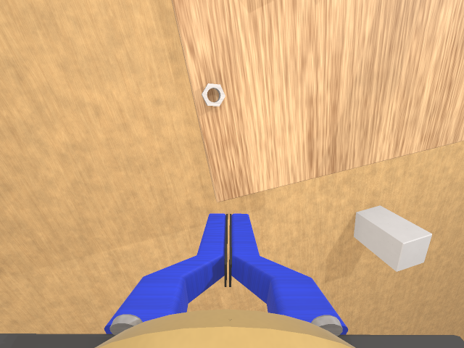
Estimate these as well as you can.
Quick one: fingertip distance to the nut?
A) 1.7 inches B) 17.1 inches C) 3.6 inches D) 7.9 inches
Answer:
D
For the next grasp on point (384, 54), shift left or shift right?
A) left B) right
Answer:
B
Before approaching point (315, 101), how far must I move horizontally and vertically to be lined up?
A) left 4.9 inches and down 0.9 inches B) right 4.9 inches and up 0.9 inches C) right 4.9 inches and down 0.9 inches D) left 4.9 inches and up 0.9 inches
Answer:
B
Forward gap along the gripper's axis between gripper tips and point (237, 16)?
A) 8.8 inches B) 4.8 inches
Answer:
A
Relative to my fingertips, how far to the side is point (237, 16)?
Answer:
right 0.4 inches
Robot self-check: advance 7 inches in gripper direction; still short of point (384, 54)?
A) No B) Yes
Answer:
B
How far above or below the gripper's pointing line is point (237, 16) in the wrist camera image?
A) up 4.7 inches B) down 4.7 inches
Answer:
A
